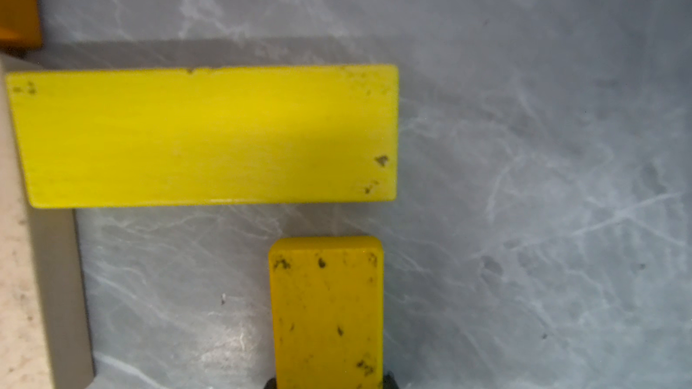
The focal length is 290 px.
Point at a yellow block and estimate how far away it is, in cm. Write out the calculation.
Pixel: (261, 135)
Opposite edges: (17, 140), (397, 133)
Apparent size = √((397 − 17)² + (140 − 133)²) = 380 px
Physical size ≈ 9.3 cm
Depth = focal length × physical size / apparent size = 290 × 9.3 / 380 = 7.1 cm
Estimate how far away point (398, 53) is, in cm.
8.2
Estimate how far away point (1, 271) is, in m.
0.079
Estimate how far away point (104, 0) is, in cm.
7.9
